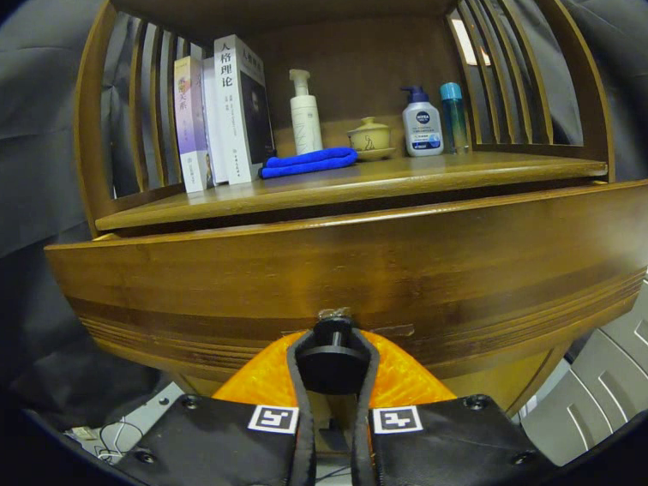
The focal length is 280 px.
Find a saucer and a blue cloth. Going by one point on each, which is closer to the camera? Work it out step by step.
Saucer: at (369, 155), depth ≈ 44.1 cm
Blue cloth: at (335, 157), depth ≈ 38.3 cm
Depths: 38.3 < 44.1
Answer: blue cloth
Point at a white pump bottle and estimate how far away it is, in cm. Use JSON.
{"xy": [304, 105], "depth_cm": 41.2}
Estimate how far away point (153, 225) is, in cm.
22.6
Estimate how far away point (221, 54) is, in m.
0.315
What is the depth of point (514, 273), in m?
0.135
